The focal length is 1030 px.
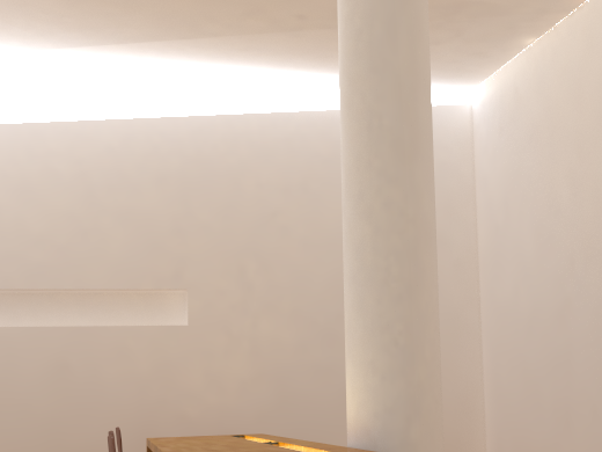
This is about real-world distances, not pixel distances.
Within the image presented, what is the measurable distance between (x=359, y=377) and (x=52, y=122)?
3954 mm

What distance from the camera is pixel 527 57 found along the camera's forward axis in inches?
277

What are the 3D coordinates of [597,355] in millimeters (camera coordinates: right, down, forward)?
(1739, 757, 5878)

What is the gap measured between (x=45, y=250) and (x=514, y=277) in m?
3.30

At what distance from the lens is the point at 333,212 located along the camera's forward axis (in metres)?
7.78

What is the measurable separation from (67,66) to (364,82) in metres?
3.56

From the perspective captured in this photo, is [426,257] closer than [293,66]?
Yes

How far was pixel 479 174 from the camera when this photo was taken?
793cm

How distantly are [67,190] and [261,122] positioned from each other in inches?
58.6

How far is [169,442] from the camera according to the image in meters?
5.82

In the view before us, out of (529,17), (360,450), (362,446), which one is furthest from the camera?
(529,17)

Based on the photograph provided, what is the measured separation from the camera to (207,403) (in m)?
7.37

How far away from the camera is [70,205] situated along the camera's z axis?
745 centimetres

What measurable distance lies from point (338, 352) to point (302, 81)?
6.83ft

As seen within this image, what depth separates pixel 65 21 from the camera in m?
6.66

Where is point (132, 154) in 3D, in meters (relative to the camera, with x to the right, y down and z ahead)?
(-1.21, -0.51, 7.59)

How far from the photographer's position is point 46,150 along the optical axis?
7.49 metres

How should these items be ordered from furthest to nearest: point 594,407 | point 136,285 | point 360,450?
1. point 136,285
2. point 594,407
3. point 360,450

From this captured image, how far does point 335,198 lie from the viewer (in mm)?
7802

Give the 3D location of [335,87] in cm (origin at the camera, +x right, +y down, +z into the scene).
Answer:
(27, -108, 806)

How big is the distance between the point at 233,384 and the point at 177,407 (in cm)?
42

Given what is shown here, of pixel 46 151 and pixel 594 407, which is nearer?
pixel 594 407

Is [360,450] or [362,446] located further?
[362,446]
